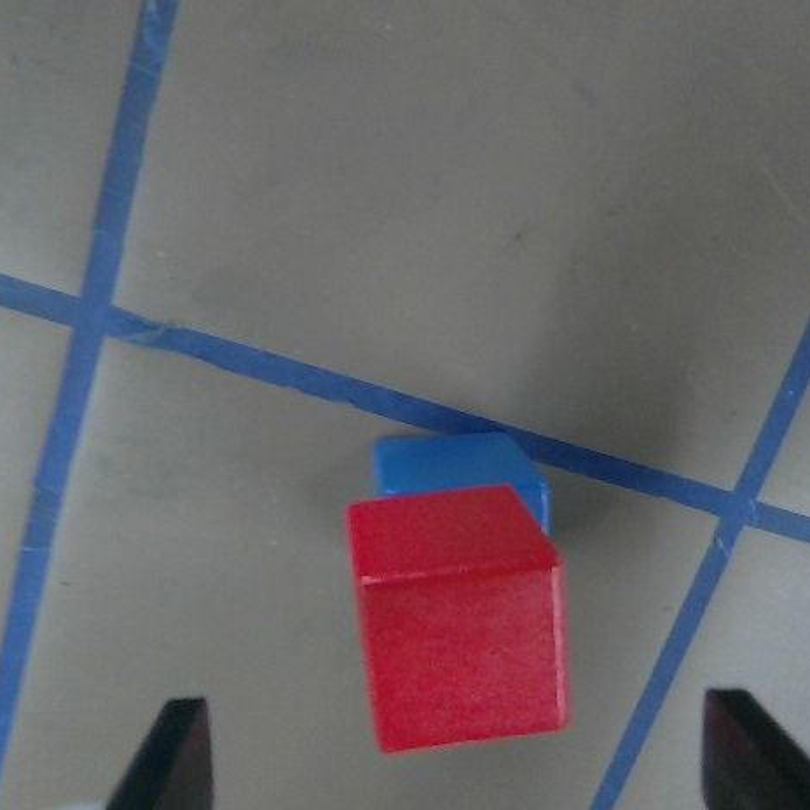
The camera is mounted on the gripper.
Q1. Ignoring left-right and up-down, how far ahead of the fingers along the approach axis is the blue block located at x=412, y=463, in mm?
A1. 100 millimetres

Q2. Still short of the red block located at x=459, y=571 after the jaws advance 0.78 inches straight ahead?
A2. yep

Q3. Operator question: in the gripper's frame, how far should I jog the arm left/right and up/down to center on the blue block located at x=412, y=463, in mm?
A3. left: 5 millimetres / up: 33 millimetres

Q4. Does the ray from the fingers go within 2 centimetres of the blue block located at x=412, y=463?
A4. nope

